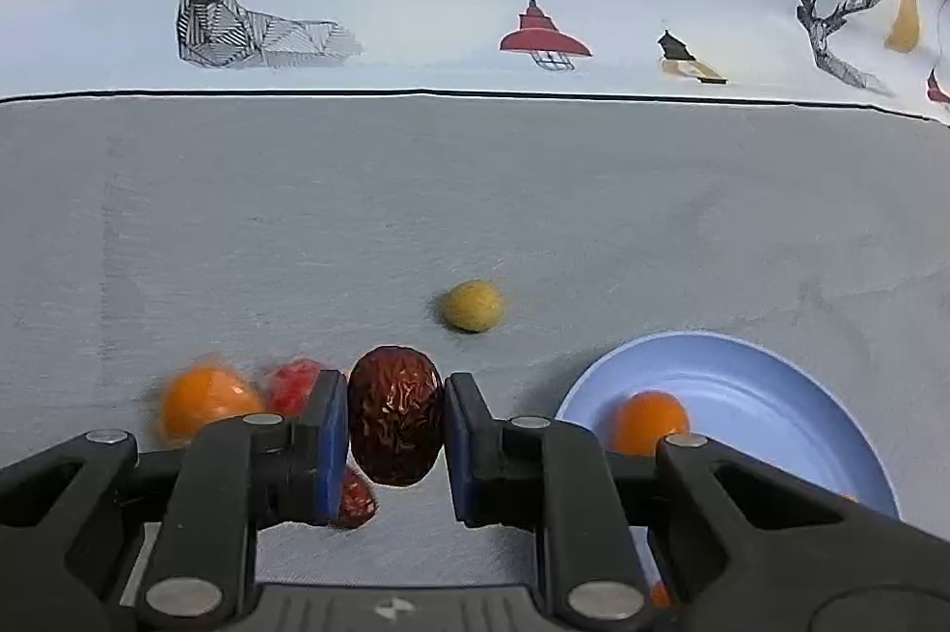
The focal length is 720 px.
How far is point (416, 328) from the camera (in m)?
0.344
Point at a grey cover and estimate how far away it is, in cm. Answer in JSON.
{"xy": [36, 228], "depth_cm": 32.8}
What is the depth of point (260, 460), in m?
0.101
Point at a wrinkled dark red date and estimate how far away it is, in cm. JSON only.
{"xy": [394, 413], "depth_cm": 13.9}
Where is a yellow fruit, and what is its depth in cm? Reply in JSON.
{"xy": [472, 305], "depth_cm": 34.3}
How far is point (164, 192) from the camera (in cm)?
36.6
